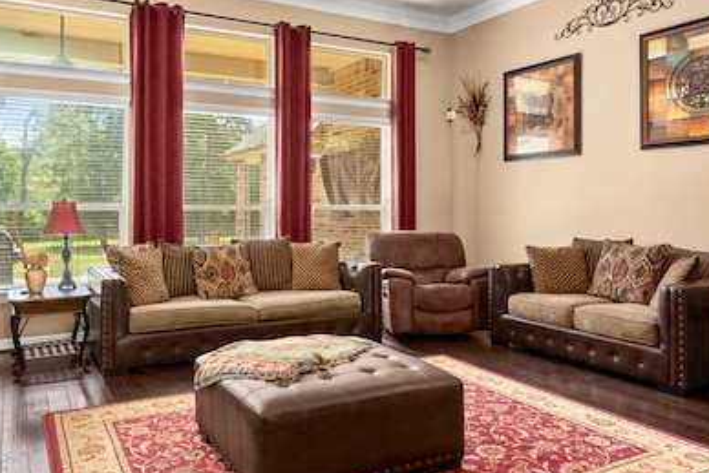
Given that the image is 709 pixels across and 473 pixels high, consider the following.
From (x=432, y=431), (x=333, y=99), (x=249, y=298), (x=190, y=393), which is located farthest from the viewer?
(x=333, y=99)

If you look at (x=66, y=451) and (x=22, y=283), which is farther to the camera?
(x=22, y=283)

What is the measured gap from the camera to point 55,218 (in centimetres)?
428

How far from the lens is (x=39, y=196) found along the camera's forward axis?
16.3ft

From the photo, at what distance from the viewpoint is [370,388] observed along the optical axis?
2.57 metres

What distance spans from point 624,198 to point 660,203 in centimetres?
35

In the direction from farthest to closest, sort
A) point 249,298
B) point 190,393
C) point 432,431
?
point 249,298, point 190,393, point 432,431

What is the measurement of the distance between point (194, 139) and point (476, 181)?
3.26 metres

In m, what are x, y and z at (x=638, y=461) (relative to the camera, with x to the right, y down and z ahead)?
(1.34, 1.06, 2.94)

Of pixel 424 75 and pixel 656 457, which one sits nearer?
pixel 656 457

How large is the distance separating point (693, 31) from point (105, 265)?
5366mm

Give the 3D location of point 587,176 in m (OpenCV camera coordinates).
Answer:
(2.19, -0.58, 5.72)

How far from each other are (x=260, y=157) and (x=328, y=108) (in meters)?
1.01

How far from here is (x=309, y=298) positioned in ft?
16.3

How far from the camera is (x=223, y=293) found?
487 centimetres

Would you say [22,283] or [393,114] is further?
[393,114]

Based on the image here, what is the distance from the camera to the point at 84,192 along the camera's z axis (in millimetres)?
5170

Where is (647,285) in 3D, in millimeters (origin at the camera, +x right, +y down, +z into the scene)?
(2184, 362, 4590)

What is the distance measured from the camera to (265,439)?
2.32m

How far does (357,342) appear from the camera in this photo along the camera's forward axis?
3.27 meters

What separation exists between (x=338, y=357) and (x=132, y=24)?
3.85m

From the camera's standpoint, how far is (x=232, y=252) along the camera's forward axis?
16.6 feet

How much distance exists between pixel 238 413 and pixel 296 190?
147 inches
